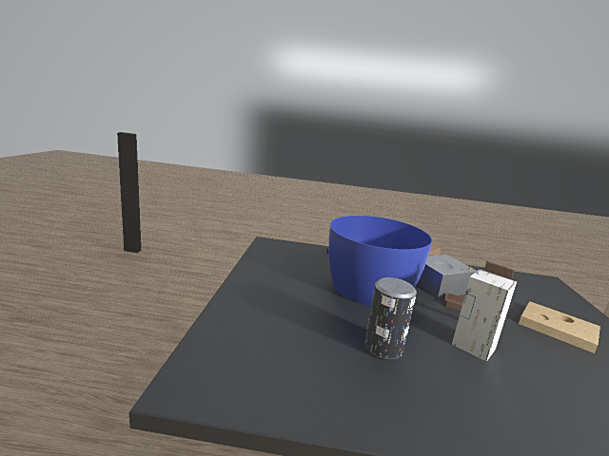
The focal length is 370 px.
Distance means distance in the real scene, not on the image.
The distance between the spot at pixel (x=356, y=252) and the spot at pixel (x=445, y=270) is 10 inches.
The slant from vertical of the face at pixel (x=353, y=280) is 12°.
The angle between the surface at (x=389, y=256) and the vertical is 2°.
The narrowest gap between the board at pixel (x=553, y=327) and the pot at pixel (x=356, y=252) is 8 inches.
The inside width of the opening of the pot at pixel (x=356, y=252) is 9 inches.
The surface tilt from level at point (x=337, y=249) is 86°.
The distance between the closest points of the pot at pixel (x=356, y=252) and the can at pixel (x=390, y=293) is 3 inches.
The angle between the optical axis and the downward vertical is 72°.
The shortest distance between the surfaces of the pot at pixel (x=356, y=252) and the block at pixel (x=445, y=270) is 1 inch.
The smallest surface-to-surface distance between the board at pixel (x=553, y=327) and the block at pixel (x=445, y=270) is 4 inches.
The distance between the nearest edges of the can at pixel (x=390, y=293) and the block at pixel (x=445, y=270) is 9 inches.
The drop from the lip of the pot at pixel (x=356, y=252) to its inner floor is 5 inches.
